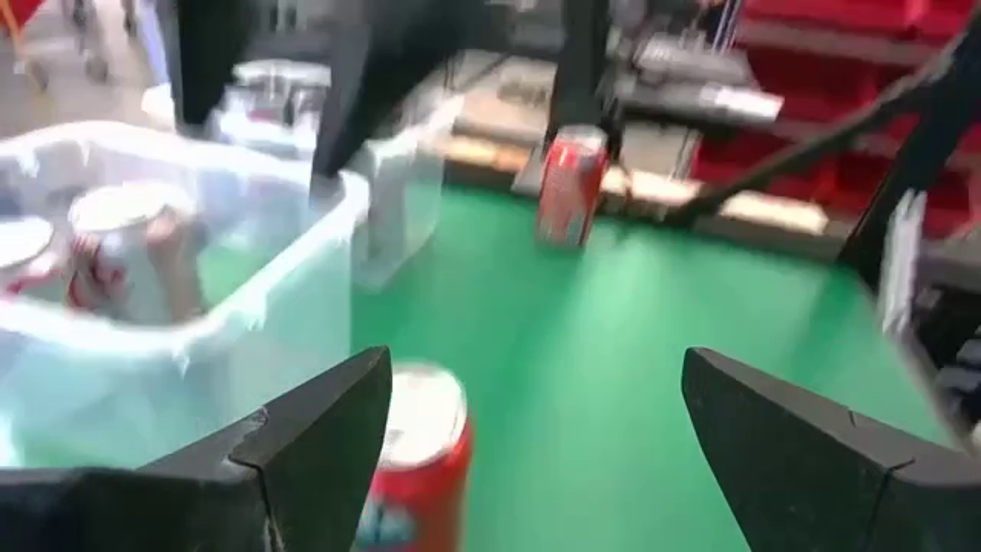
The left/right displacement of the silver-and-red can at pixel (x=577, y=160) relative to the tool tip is 0.075 m to the right.
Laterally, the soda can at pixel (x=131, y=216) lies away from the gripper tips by 0.253 m to the left.
